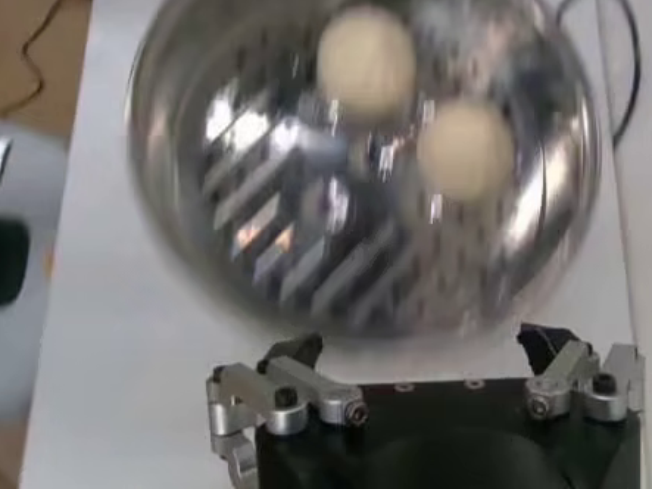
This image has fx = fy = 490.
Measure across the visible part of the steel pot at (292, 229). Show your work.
True size: about 29.4 cm
Edges: (130, 145), (598, 145)
Size in the image = 598 - 130 = 468 px
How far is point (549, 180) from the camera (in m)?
0.346
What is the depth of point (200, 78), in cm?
35.6
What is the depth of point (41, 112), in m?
1.167
